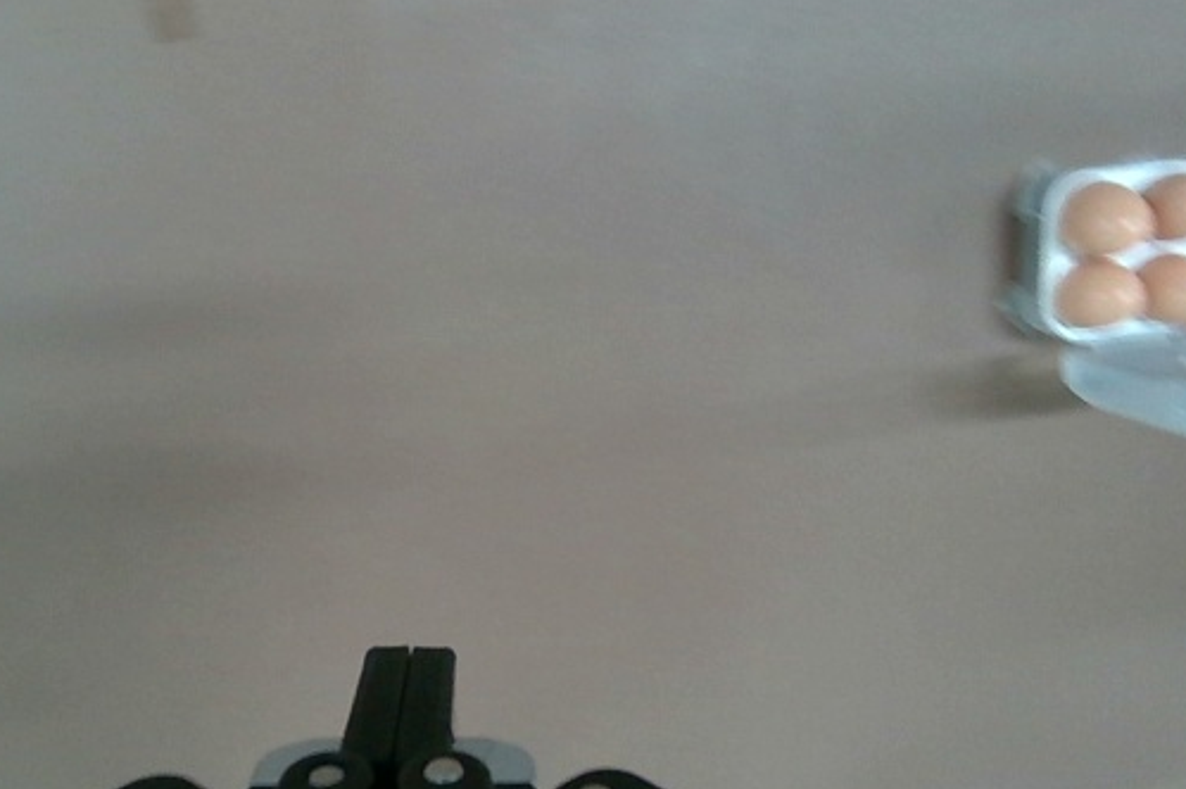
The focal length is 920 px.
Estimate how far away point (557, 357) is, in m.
0.55
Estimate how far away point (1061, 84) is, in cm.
53.2
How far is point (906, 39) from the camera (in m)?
0.52
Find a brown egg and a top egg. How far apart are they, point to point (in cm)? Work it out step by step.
Brown egg: pixel (1104, 293), depth ~ 51.5 cm
Top egg: pixel (1108, 217), depth ~ 50.5 cm
Difference across the image ~ 4.2 cm
Depth difference = 51.5 - 50.5 = 1.0 cm
Distance = sqrt(difference across the image**2 + depth difference**2) = sqrt(4.2**2 + 1.0**2) = 4.3 cm
